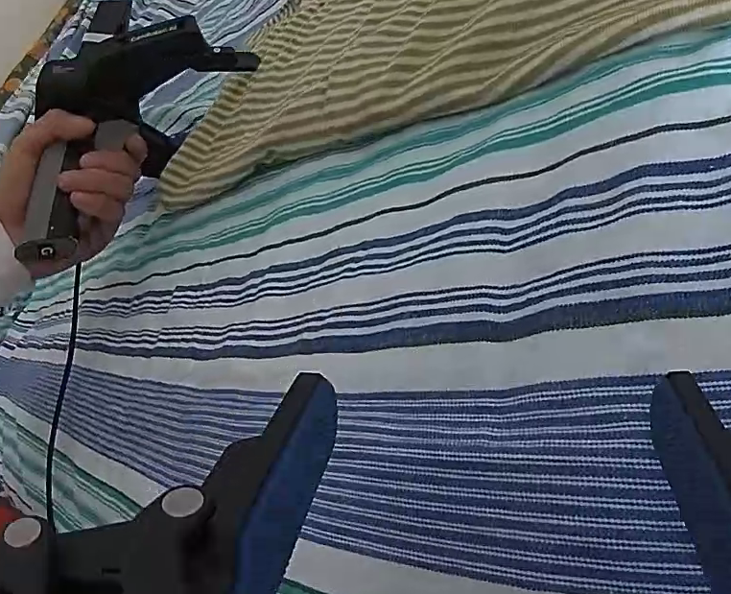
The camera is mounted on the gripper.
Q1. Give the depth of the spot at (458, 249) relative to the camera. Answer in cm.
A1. roughly 19.1 centimeters

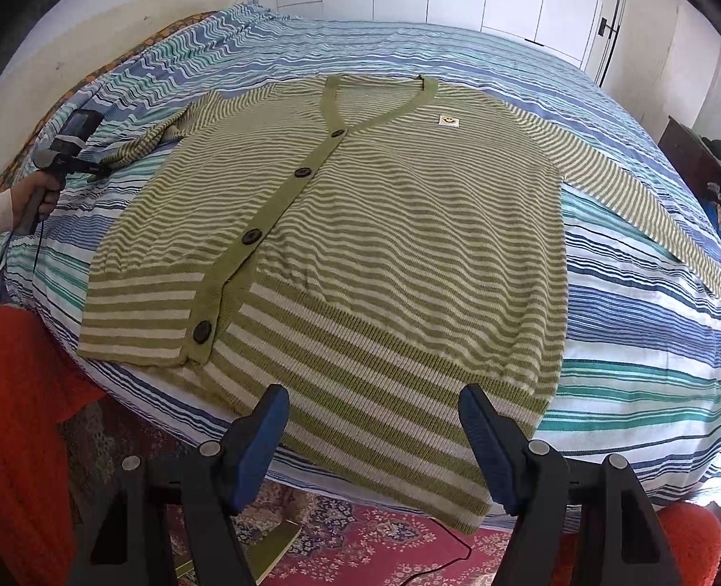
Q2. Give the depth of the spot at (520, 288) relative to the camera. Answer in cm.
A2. roughly 17.5 centimeters

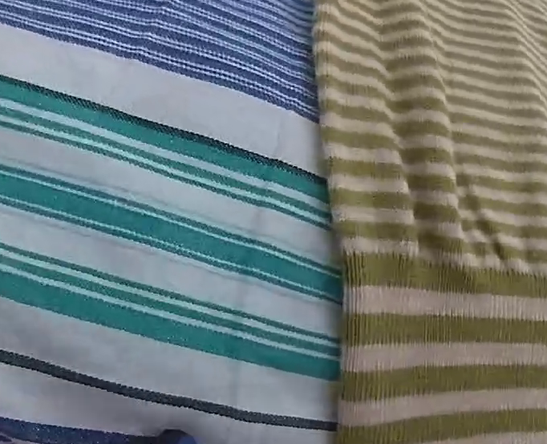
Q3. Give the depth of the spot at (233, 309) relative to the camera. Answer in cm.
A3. roughly 11.1 centimeters

